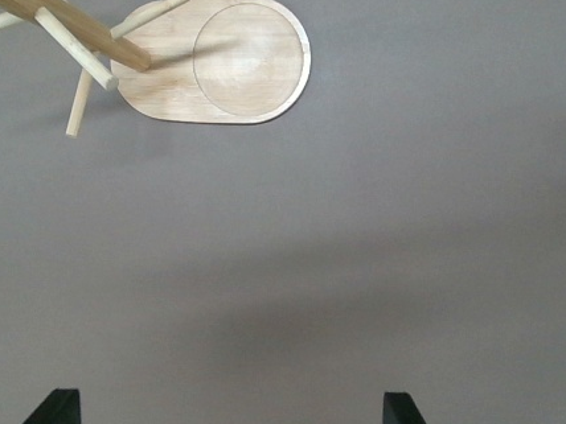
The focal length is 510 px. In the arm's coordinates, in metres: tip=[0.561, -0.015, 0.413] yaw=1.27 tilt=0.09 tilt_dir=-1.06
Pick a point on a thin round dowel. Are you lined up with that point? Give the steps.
Thin round dowel: at (45, 17)
Spot straight below the gripper: (280, 206)
Error right in the picture ≈ -0.134 m
Error up in the picture ≈ 0.156 m
Picture right, in the arm's axes = (cos(yaw), sin(yaw)) = (cos(1.27), sin(1.27)) = (0.296, 0.955)
Picture up, in the arm's axes = (-sin(yaw), cos(yaw)) = (-0.955, 0.296)
Move = error right · picture right + error up · picture up = -0.134 · (0.296, 0.955) + 0.156 · (-0.955, 0.296) = (-0.189, -0.082) m
Target = tip + move = (0.561, -0.015) + (-0.189, -0.082) = (0.372, -0.097) m
Length of the move = √((-0.189)² + (-0.082)²) = 0.206 m
Lined up (within 0.02 m)? 0.206 ≥ 0.02, so no
